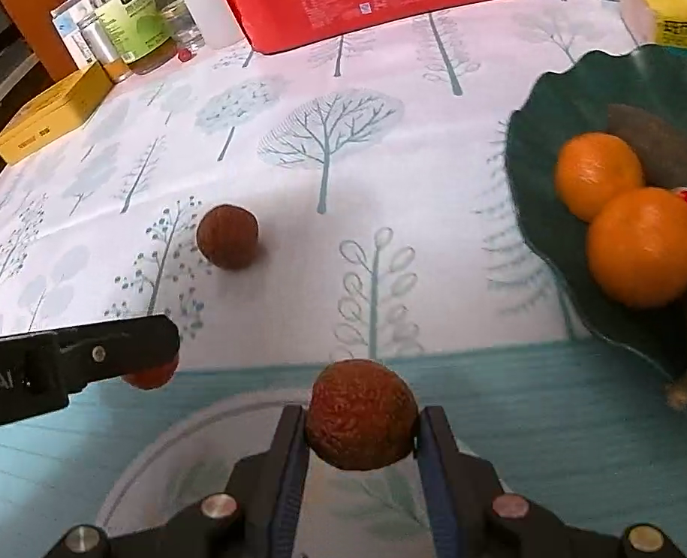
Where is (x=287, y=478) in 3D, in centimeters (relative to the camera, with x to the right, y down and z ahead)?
(-1.2, 4.2, 9.0)

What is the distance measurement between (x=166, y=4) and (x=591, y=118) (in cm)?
52.8

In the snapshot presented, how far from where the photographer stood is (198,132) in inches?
13.82

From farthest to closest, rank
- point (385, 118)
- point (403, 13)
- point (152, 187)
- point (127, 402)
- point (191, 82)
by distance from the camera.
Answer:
point (191, 82) → point (403, 13) → point (152, 187) → point (385, 118) → point (127, 402)

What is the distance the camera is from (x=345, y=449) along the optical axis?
0.351 ft

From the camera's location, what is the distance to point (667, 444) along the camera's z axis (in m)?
0.125

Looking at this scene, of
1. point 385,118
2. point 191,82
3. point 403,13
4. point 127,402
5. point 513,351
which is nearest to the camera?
point 513,351

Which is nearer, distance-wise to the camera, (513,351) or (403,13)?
(513,351)

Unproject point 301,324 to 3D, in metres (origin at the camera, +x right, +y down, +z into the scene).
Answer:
(-0.019, 0.020, 0.206)

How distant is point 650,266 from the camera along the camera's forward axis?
0.417ft

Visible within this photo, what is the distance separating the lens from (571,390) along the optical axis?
0.151 meters

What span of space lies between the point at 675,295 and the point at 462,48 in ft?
0.868

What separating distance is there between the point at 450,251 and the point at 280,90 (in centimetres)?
22.7

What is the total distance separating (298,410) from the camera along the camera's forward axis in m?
0.115

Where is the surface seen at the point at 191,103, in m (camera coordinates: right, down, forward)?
(-0.145, -0.167, 0.397)

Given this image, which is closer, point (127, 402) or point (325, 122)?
point (127, 402)

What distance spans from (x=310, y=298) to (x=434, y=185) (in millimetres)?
88

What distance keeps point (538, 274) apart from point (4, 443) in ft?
1.059

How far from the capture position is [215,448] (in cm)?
18.1

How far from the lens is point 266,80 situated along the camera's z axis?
0.372 meters

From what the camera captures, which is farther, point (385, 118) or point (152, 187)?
point (152, 187)

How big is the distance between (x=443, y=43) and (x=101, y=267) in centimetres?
30.6

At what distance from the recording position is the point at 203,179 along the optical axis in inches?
11.95
